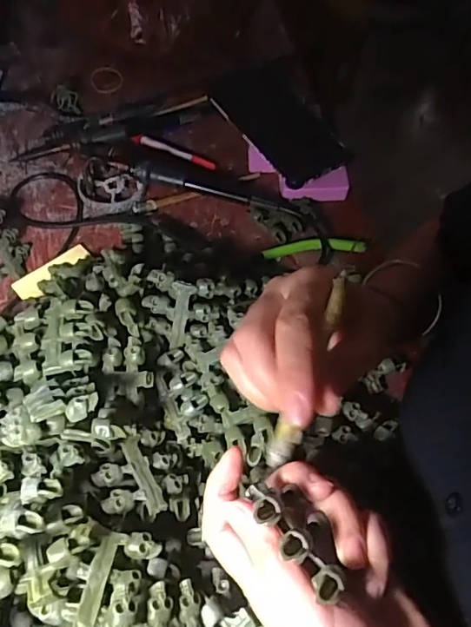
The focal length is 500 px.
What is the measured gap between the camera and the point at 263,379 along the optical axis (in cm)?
25.1

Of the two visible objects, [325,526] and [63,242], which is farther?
[63,242]

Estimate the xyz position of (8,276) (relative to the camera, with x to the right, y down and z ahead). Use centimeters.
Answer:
(-21.0, -3.4, 46.4)

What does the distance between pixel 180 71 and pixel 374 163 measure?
1222mm

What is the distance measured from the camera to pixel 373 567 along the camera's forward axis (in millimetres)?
246

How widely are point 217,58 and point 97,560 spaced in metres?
0.61

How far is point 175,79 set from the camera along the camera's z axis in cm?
63.9

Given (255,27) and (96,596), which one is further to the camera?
(255,27)

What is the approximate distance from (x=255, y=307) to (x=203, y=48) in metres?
0.51

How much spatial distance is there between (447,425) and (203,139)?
0.41 meters

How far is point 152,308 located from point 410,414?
201mm

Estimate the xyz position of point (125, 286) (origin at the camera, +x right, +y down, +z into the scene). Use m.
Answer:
(-0.083, -0.021, 0.377)

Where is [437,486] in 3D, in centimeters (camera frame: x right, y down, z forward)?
(12.2, 10.5, 30.2)

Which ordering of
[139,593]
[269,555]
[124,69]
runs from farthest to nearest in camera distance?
[124,69] → [139,593] → [269,555]

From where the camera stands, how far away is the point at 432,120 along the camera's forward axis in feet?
5.68

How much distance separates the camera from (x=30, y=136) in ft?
1.89

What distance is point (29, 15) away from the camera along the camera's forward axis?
71.2cm

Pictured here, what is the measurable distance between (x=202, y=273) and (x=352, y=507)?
240mm

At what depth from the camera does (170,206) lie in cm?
52.0

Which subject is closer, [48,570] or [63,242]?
[48,570]

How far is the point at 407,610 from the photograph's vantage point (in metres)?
0.25

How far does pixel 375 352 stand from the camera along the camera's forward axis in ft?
0.88

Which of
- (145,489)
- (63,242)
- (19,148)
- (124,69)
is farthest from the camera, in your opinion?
(124,69)
